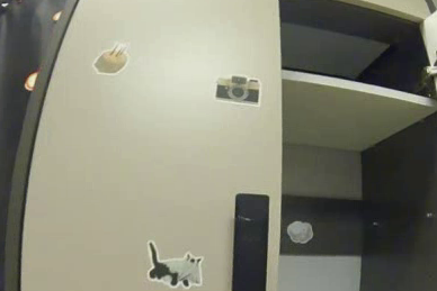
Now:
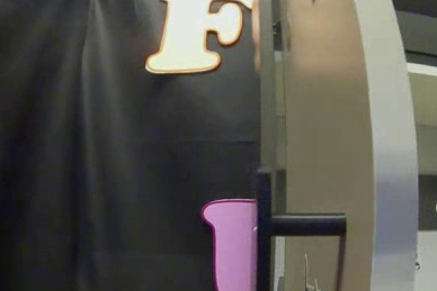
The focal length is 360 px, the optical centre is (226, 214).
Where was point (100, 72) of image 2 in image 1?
out of view
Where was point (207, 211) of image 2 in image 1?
hidden
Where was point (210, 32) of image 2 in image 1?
hidden
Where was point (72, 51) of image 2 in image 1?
out of view
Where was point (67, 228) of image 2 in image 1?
out of view
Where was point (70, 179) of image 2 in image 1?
out of view
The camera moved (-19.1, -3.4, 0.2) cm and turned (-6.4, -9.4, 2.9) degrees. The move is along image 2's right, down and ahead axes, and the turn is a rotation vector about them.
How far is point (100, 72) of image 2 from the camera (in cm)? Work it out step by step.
Match in image 1: out of view, so can't triangulate
Estimated depth ≈ 76.1 cm
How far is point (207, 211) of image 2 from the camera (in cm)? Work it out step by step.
Match in image 1: hidden, so can't triangulate
Estimated depth ≈ 75.9 cm
